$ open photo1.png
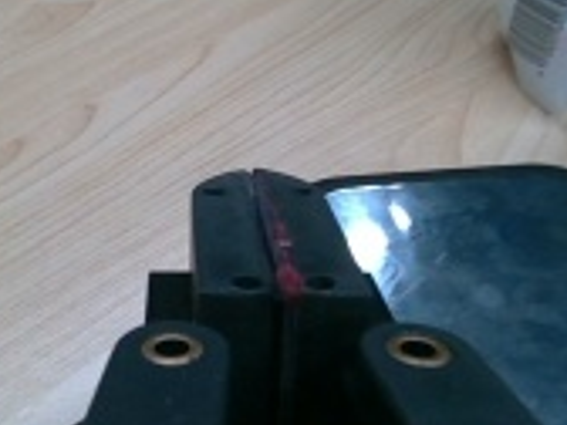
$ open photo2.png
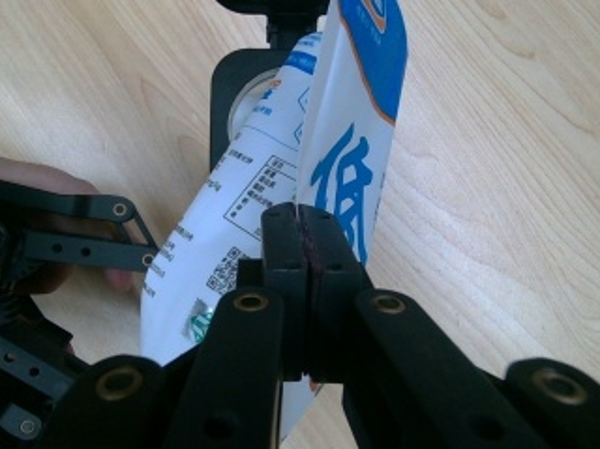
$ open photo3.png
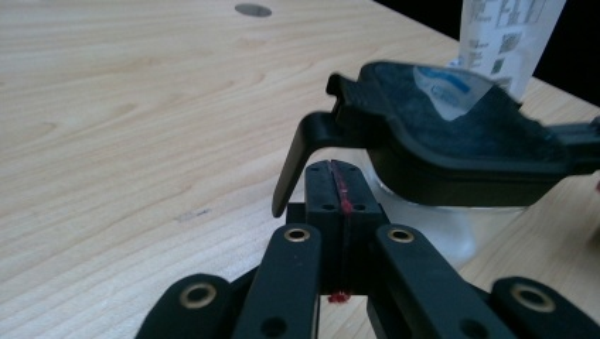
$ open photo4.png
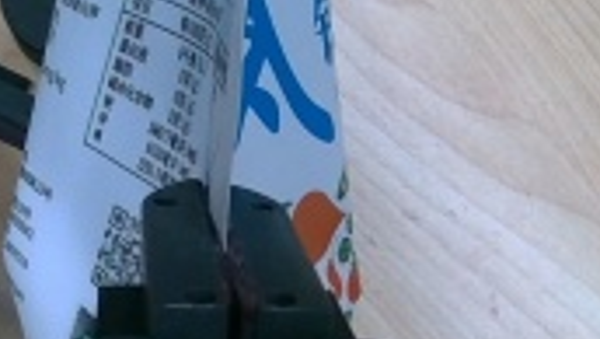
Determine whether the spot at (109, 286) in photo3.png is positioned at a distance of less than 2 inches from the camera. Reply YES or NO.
NO
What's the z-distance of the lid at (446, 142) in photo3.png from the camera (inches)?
~4.3 inches
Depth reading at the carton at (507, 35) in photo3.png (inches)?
~9.4 inches
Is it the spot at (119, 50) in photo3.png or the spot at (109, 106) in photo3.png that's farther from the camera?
the spot at (119, 50) in photo3.png
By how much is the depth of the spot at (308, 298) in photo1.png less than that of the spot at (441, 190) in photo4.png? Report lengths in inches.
7.7 inches
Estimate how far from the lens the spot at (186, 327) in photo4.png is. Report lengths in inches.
~3.1 inches
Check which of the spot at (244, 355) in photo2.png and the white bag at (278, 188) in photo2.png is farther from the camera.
the white bag at (278, 188) in photo2.png
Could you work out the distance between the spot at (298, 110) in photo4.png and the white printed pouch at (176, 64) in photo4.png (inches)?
~0.9 inches
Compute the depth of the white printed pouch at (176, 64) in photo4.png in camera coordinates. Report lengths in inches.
~4.9 inches
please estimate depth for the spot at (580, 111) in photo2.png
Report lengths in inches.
~11.3 inches
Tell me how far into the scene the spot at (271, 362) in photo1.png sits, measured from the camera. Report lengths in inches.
~3.3 inches
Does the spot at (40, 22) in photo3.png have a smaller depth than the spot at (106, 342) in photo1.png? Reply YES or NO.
NO
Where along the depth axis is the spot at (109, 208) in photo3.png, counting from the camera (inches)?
~6.4 inches
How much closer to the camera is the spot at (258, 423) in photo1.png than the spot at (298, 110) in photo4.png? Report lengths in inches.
2.0 inches
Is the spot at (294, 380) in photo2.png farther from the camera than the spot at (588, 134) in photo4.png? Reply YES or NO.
NO
